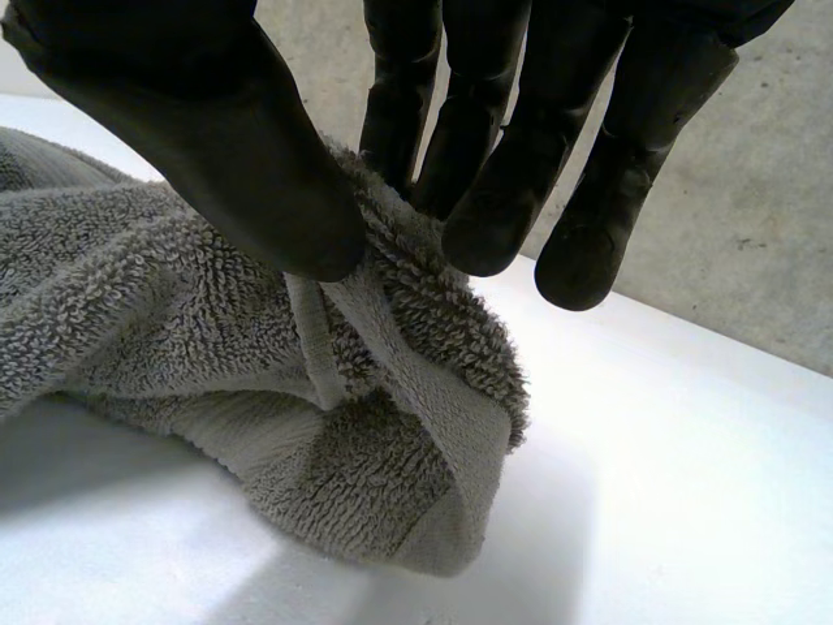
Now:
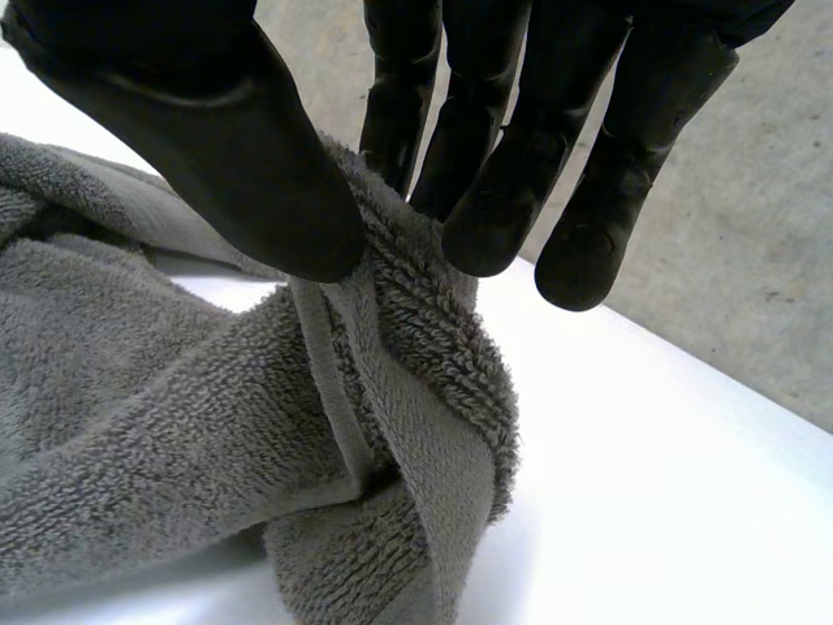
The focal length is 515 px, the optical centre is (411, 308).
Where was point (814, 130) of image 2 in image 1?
[759, 71]
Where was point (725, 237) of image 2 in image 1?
[689, 191]
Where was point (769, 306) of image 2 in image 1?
[743, 254]
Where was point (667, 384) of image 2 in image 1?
[655, 344]
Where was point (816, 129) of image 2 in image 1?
[761, 70]
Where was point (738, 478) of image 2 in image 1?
[745, 425]
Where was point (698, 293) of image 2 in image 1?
[670, 251]
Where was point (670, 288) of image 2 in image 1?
[642, 250]
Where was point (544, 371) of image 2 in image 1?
[528, 343]
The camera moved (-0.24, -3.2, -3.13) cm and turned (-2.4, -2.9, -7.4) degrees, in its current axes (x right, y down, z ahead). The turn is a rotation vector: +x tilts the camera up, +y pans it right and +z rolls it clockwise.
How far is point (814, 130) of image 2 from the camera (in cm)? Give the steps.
Match in image 1: (759, 71)
Lens distortion: small
Without the rotation = (759, 71) rotated by (2.4, 2.9, 7.4) degrees = (837, 86)
Parallax in y = 86 - 130 = -44 px
Pixels from centre = 86 - 308 = -222 px
Depth = (focal length * move down - pixels from centre * move ahead) / parallax = (515 * (-3.2) - (-222) * (-3.13)) / (-44) = (-1648 - 694.86) / (-44) = -2342.86 / (-44) = 53.2 cm
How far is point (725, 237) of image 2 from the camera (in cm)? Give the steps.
Match in image 1: (689, 191)
Lens distortion: small
Without the rotation = (689, 191) rotated by (2.4, 2.9, 7.4) degrees = (741, 204)
Parallax in y = 204 - 237 = -33 px
Pixels from centre = 204 - 308 = -104 px
Depth = (focal length * move down - pixels from centre * move ahead) / parallax = (515 * (-3.2) - (-104) * (-3.13)) / (-33) = (-1648 - 325.52) / (-33) = -1973.52 / (-33) = 59.8 cm
